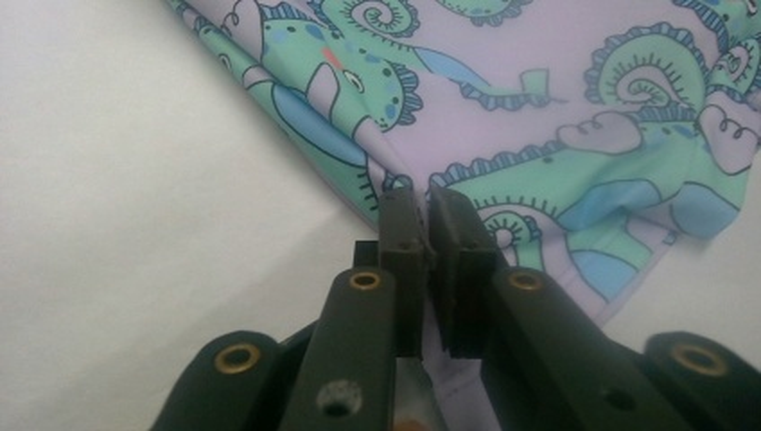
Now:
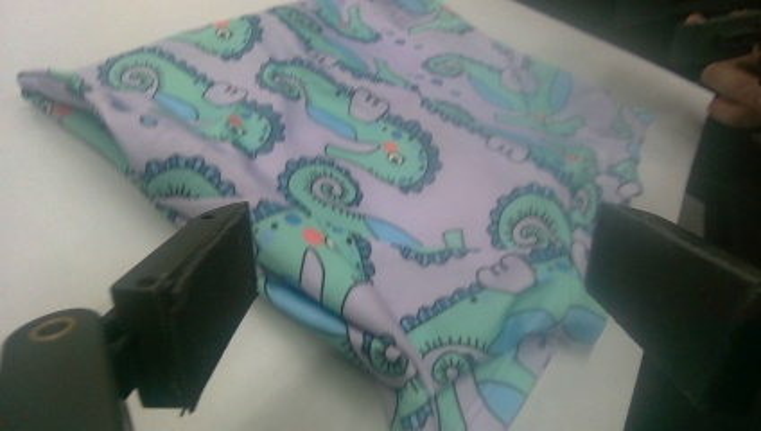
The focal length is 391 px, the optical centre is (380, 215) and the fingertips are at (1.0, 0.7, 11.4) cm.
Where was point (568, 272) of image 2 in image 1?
[691, 138]
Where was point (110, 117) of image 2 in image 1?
out of view
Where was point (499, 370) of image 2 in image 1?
[600, 240]
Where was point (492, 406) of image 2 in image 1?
[588, 278]
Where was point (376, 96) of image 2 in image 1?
out of view
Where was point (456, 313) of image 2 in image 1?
[522, 172]
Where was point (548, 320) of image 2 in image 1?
[652, 194]
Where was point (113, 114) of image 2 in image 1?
out of view
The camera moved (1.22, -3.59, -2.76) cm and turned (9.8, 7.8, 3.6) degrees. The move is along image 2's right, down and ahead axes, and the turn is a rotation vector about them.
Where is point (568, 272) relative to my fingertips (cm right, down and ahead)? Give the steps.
In image 1: (691, 138)
Lens distortion: small
Corrected for the turn = (691, 138) rotated by (-9.8, -7.8, -3.6) degrees = (604, 194)
Parallax in y = 194 − 272 = -78 px
Pixels from centre = 194 − 215 = -21 px
Depth = (focal length × move down − pixels from centre × move ahead) / parallax = (391 × (-3.59) − (-21) × (-2.76)) / (-78) = (-1403.69 − 57.96) / (-78) = -1461.65 / (-78) = 18.7 cm
Right of the camera = (x − centre x) × depth / focal length = (568 − 380) × 18.7 / 391 = 9.0 cm
Down from the camera = (y − centre y) × depth / focal length = (272 − 215) × 18.7 / 391 = 2.7 cm
From the fingertips = (right, down, depth) − fingertips = (9.0, 2.7, 18.7) − (1.0, 0.7, 11.4) = (8.0, 2.0, 7.3) cm
Between the fingers? no
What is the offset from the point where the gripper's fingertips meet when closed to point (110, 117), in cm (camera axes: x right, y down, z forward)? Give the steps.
In image 1: out of view, so can't triangulate
Depth ≈ 17.3 cm
Right of the camera ≈ -12.1 cm
Down from the camera ≈ -4.4 cm
From the fingertips = (right, down, depth) − fingertips = (-12.1, -4.4, 17.3) − (1.0, 0.7, 11.4) = (-13.1, -5.1, 5.9) cm
Between the fingers? no
